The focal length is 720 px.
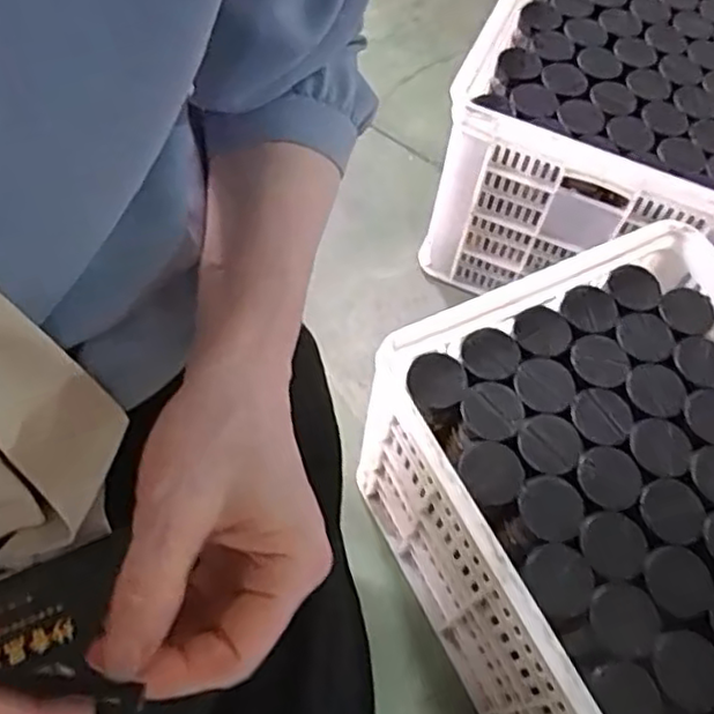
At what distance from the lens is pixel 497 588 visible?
63.6 cm

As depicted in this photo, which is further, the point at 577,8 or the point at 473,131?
the point at 577,8

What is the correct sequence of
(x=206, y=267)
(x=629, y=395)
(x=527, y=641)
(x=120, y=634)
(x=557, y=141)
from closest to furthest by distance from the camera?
(x=120, y=634), (x=206, y=267), (x=527, y=641), (x=629, y=395), (x=557, y=141)

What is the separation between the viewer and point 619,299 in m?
0.79

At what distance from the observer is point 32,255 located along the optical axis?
28.3cm

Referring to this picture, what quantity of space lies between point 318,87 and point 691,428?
0.54 metres

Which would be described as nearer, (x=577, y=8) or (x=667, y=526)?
(x=667, y=526)

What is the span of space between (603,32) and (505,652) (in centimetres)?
83.8

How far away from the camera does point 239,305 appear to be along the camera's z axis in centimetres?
31.8

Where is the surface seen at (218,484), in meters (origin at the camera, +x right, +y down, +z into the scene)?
(-0.049, 0.046, 0.266)

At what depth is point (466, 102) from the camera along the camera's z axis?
2.816 feet

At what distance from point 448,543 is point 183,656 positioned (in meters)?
0.50

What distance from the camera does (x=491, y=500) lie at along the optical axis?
2.246ft

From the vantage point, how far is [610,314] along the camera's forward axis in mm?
781

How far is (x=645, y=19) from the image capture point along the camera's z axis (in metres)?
1.03

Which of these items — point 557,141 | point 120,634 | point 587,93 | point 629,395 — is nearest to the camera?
point 120,634

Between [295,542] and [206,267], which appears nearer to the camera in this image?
[295,542]

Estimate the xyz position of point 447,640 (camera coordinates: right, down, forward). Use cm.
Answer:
(11.2, 34.4, 87.9)

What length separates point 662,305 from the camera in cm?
78.7

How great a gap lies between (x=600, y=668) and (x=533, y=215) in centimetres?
57.5

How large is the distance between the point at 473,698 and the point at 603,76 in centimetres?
82.3

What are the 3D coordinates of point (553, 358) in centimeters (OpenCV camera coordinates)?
(21.0, 0.2, 75.0)

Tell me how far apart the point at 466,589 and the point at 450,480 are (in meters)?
0.14
